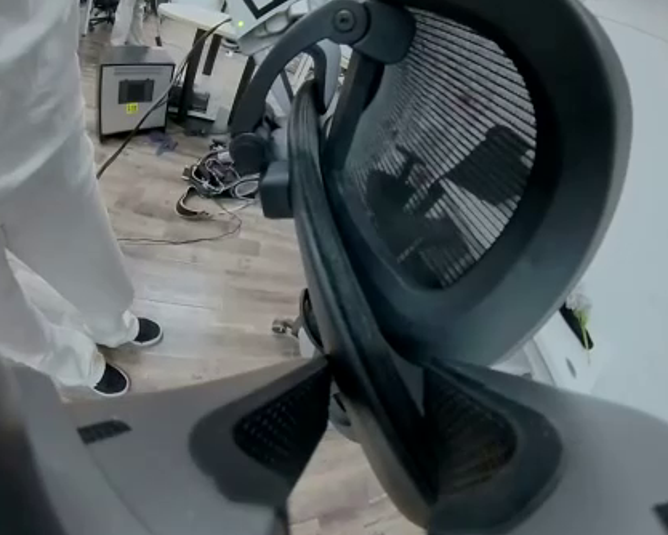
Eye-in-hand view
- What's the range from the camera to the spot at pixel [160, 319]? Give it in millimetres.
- ~847 millimetres
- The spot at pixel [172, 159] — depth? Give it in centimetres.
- ~125.7 centimetres
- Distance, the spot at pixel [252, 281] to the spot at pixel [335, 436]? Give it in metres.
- ~0.770 metres
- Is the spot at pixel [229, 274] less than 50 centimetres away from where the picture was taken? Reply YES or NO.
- NO
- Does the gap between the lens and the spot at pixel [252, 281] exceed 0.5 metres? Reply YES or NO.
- YES
